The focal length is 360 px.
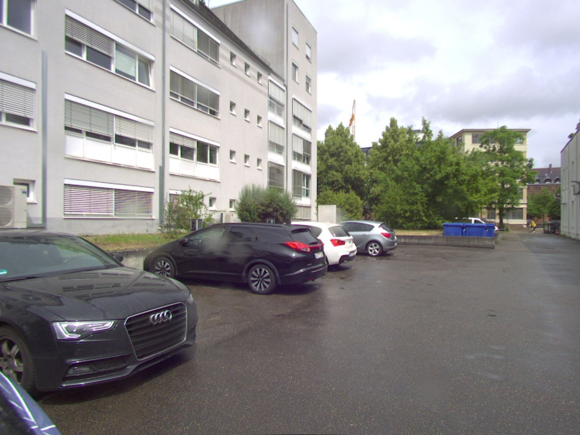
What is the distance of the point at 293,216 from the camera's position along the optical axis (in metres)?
19.6

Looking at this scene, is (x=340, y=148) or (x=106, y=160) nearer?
(x=106, y=160)

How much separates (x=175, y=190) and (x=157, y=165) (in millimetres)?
1590

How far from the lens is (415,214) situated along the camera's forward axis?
1084 inches

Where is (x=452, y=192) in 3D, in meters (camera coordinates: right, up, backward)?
(12.32, 1.82, -26.79)

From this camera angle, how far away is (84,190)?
570 inches

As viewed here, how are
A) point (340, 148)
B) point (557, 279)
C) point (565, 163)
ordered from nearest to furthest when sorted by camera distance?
point (557, 279) < point (565, 163) < point (340, 148)

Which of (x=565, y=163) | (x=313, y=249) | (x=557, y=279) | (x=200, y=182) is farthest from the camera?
(x=565, y=163)

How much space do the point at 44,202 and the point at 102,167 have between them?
2.73 m

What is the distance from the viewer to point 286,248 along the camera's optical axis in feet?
24.2

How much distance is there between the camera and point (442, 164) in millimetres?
27669

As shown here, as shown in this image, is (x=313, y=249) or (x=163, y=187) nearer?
(x=313, y=249)

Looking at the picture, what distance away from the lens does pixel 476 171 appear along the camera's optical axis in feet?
85.1

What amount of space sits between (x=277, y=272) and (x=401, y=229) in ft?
74.1

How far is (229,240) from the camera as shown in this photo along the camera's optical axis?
7.94 meters

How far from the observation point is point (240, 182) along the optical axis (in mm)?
24269

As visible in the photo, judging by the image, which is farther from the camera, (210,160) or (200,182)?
(210,160)

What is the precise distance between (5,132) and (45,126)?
1.25 meters

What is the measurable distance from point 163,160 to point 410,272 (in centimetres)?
1294

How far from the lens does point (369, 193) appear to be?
144ft

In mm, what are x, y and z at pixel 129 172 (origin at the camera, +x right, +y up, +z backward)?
(-7028, 1915, -16170)

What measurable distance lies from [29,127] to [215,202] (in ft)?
34.2

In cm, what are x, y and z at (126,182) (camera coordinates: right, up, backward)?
(-711, 149, -1609)
